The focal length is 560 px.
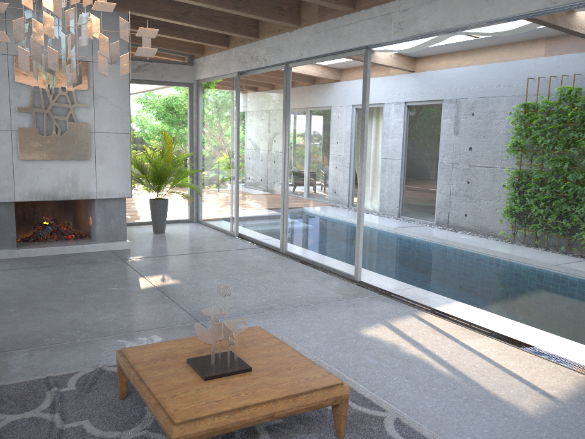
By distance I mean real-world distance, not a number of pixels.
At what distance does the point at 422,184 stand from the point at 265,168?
170 inches

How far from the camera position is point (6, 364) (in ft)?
13.5

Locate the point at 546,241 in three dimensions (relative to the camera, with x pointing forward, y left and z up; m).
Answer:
(9.02, -4.07, -0.35)

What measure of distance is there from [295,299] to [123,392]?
263 cm

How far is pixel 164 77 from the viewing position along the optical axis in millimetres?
10338

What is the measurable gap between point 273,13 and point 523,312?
4608mm

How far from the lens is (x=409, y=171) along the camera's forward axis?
1198 centimetres

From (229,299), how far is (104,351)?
171 centimetres

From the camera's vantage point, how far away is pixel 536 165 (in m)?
9.02

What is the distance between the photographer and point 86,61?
7630 millimetres

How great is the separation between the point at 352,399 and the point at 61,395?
6.28 feet

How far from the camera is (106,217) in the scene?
823 cm

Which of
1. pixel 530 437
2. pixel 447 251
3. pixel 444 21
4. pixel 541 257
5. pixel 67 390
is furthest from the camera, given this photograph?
pixel 447 251

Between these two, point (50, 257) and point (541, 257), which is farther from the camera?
point (541, 257)

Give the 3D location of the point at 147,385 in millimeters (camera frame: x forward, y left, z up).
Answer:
(3057, 797, -914)

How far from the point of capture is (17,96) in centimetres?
730

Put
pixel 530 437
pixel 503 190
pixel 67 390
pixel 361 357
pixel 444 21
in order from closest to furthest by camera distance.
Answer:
pixel 530 437 → pixel 67 390 → pixel 361 357 → pixel 444 21 → pixel 503 190

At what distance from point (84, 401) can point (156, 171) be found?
247 inches

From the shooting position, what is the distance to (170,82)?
1043cm

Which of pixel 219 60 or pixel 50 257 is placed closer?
pixel 50 257

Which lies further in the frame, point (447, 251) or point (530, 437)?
point (447, 251)

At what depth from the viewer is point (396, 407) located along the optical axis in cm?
364

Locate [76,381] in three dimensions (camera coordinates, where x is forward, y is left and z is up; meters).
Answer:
(3.85, 1.50, -1.12)
